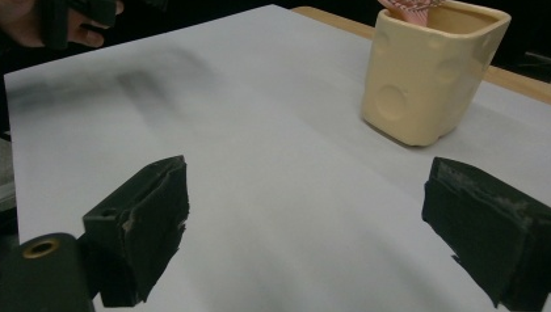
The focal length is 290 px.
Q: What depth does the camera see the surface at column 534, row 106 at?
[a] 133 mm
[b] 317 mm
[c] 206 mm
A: [b] 317 mm
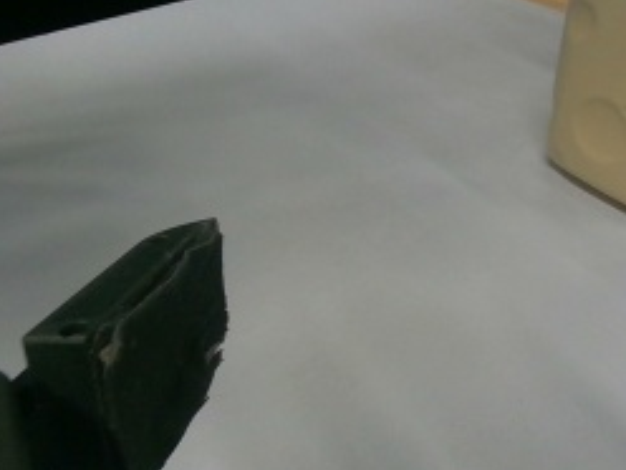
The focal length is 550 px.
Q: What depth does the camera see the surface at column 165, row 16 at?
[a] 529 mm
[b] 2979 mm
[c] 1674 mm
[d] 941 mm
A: [a] 529 mm
